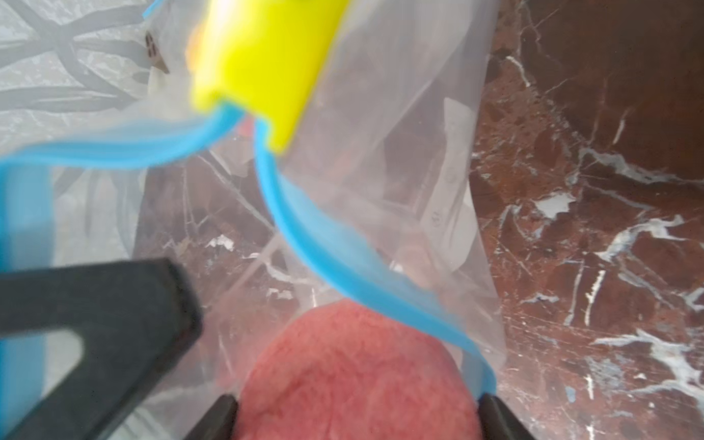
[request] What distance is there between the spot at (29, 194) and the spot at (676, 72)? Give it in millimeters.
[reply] ~281 millimeters
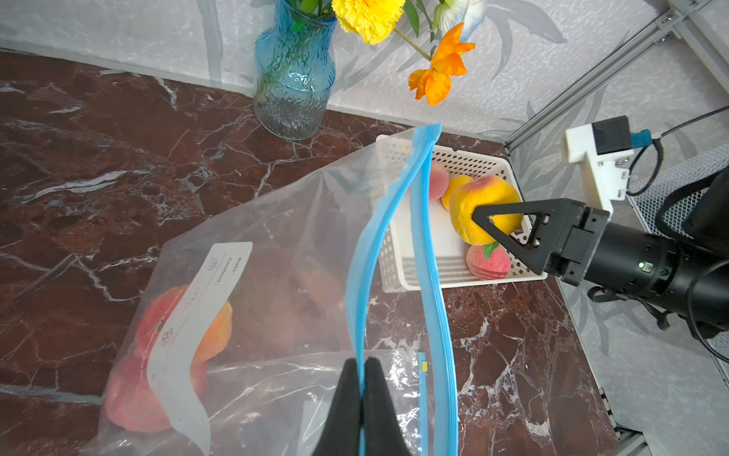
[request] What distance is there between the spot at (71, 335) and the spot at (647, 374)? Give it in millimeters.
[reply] ~991 millimeters
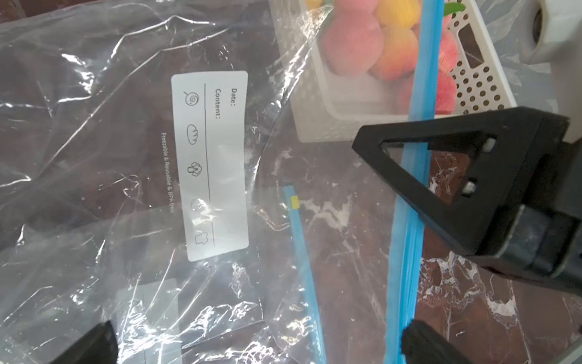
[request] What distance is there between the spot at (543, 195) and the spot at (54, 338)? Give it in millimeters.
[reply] ~307 millimeters
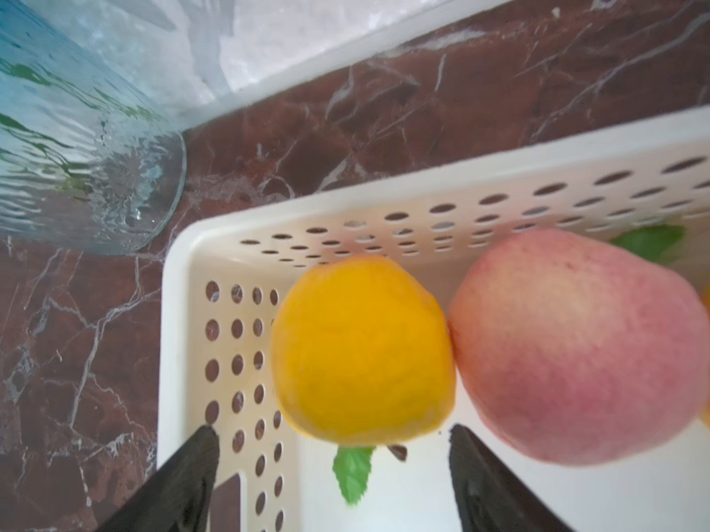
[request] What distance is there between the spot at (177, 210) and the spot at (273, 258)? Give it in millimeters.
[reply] ~135 millimeters
